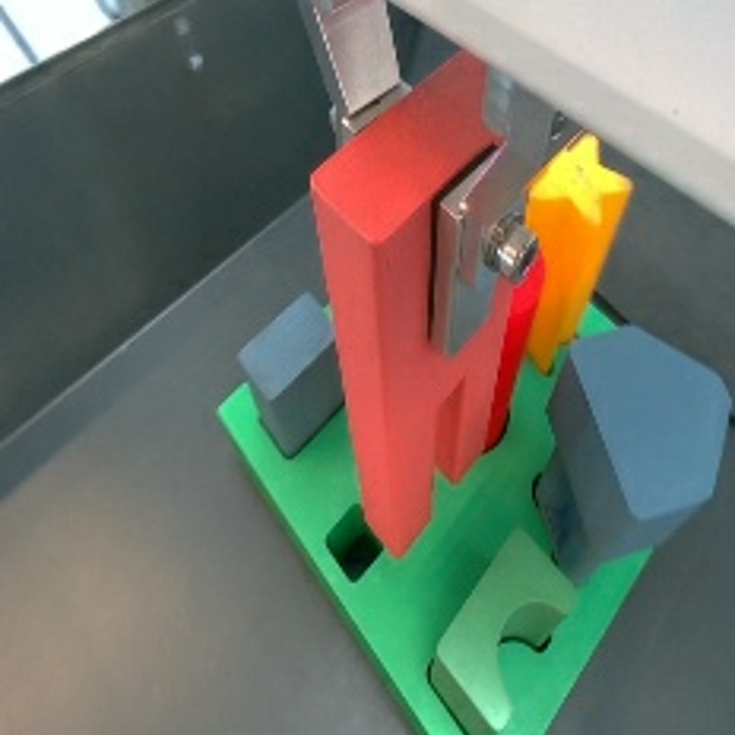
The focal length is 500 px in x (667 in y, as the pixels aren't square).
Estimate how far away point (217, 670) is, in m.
0.297
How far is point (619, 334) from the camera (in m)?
0.215
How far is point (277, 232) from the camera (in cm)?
44.5
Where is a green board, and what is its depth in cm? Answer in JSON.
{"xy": [312, 476], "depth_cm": 29.5}
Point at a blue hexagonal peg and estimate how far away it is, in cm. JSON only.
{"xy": [651, 435], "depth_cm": 19.4}
